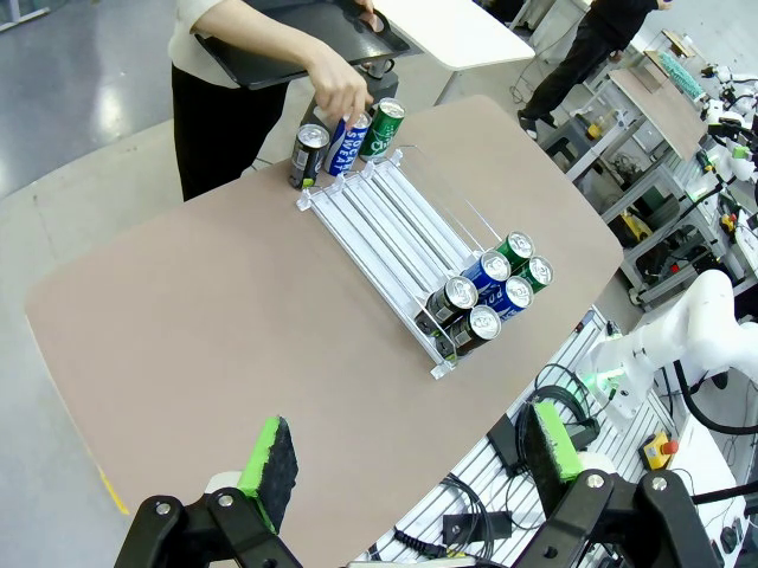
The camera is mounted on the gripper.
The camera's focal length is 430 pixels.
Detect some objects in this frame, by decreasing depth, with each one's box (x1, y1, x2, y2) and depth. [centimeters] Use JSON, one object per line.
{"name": "white table", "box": [374, 0, 534, 104], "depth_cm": 127.3}
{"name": "white table", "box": [669, 417, 747, 568], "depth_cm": 90.2}
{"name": "black power adapter", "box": [487, 414, 526, 477], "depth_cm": 81.7}
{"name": "white can rack", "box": [297, 147, 502, 379], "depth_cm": 77.7}
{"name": "green soda can", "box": [359, 98, 405, 161], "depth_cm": 71.6}
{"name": "green soda can", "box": [496, 231, 534, 273], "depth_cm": 65.7}
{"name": "green soda can", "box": [516, 256, 553, 293], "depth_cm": 64.9}
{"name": "black soda can", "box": [289, 124, 329, 189], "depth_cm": 64.8}
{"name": "black soda can", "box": [415, 276, 478, 335], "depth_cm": 59.6}
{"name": "black soda can", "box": [436, 305, 501, 361], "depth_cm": 58.8}

